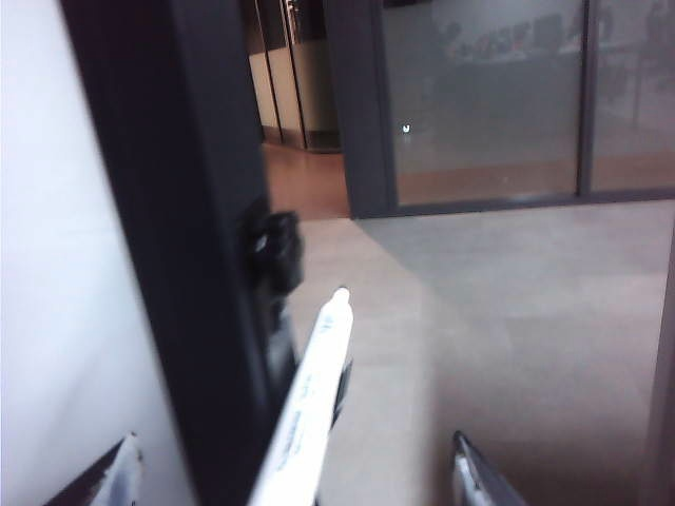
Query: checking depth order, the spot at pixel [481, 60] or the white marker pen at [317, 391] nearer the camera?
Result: white marker pen at [317, 391]
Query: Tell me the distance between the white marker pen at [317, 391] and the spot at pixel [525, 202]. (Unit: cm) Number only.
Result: 280.1
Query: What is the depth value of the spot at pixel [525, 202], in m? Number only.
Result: 2.729
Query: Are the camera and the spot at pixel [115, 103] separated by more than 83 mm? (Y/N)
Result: Y
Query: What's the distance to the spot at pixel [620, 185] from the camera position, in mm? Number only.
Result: 2625
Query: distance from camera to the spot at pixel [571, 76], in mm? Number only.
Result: 2436
